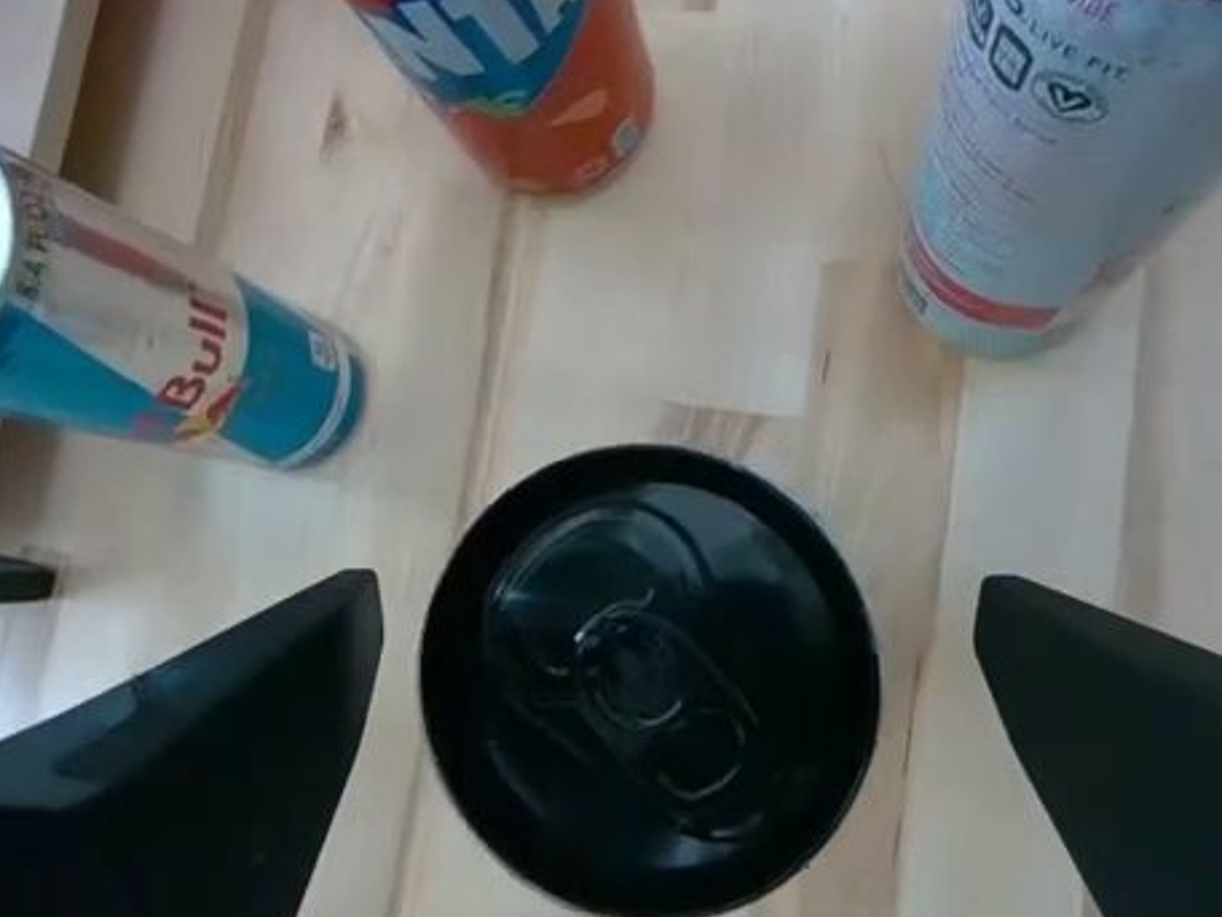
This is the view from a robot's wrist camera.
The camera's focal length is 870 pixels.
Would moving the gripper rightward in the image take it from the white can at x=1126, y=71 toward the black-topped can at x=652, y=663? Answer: No.
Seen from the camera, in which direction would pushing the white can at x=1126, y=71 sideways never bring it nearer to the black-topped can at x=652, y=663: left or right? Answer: Right.
